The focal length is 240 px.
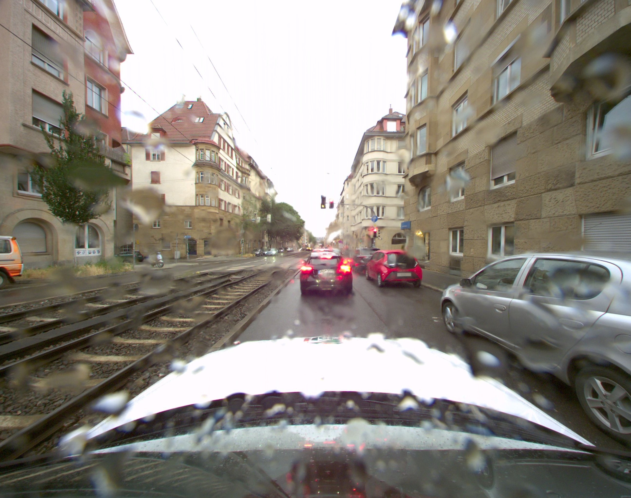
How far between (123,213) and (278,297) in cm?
4180

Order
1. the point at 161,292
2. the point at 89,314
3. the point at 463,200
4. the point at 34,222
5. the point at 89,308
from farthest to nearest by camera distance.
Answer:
the point at 34,222, the point at 463,200, the point at 161,292, the point at 89,308, the point at 89,314

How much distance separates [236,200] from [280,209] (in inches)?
550

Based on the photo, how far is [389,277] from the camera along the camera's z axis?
29.9 ft

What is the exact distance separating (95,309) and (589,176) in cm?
1253

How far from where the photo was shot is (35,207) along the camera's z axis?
13364mm

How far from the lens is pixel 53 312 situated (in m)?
5.95

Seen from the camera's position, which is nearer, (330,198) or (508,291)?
(508,291)

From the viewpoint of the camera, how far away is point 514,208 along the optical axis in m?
8.25

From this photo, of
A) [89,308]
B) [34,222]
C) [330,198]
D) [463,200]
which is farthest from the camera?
[330,198]

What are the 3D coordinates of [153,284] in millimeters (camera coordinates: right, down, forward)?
(-6817, 1472, 9643)

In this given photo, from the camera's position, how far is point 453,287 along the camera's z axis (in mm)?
4225

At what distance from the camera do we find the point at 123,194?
36.6 m

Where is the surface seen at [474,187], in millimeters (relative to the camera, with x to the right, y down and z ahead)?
(6846, -2645, 10444)

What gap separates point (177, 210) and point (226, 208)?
7.41 metres

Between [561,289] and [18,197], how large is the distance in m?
21.6

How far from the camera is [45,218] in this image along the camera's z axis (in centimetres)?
1385

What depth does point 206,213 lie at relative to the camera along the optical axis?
34.1 metres

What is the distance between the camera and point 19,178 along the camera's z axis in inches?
499

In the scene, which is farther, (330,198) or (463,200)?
(330,198)

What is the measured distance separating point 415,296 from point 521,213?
4.43 meters

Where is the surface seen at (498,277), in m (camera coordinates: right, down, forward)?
(2.69, 0.45, 3.56)

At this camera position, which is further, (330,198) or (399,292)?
(330,198)
